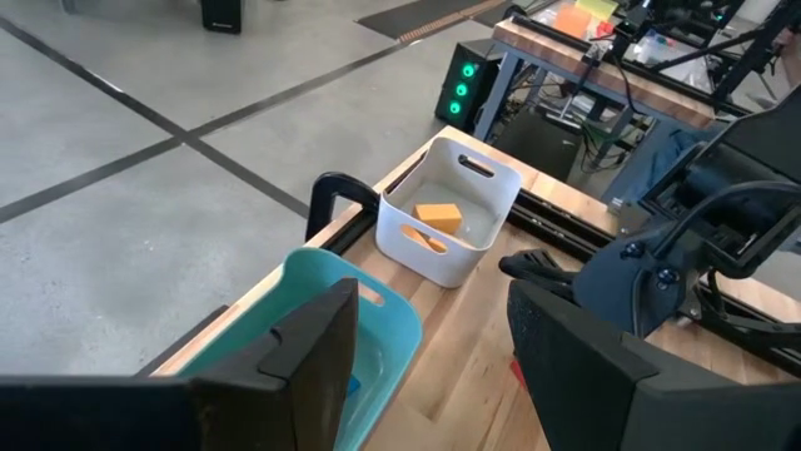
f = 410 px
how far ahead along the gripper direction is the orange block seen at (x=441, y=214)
It's 40.7 centimetres.
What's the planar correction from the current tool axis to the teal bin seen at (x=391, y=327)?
Move 2.3 centimetres to the left and 15.8 centimetres down.
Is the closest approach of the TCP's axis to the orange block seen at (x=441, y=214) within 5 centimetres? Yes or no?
no
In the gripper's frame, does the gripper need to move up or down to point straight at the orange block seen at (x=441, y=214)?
It's down in the gripper's frame.
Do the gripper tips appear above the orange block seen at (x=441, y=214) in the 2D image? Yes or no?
No.
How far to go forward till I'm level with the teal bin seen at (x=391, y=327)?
22.6 centimetres forward.
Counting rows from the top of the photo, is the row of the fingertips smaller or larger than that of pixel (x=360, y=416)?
The row number is smaller for the fingertips.
